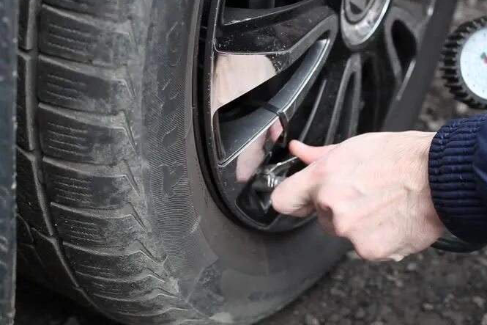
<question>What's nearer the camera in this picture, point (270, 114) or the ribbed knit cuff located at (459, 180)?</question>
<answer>Closer: the ribbed knit cuff located at (459, 180)</answer>
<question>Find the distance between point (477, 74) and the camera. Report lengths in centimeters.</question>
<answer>The depth is 101.2 centimeters.</answer>
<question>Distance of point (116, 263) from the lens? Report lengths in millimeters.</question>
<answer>It's about 820 millimeters away.</answer>
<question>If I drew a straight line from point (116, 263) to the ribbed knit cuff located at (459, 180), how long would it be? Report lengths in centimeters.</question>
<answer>Best guess: 25.3 centimeters.</answer>
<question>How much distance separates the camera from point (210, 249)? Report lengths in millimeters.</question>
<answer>Roughly 887 millimeters from the viewpoint.</answer>
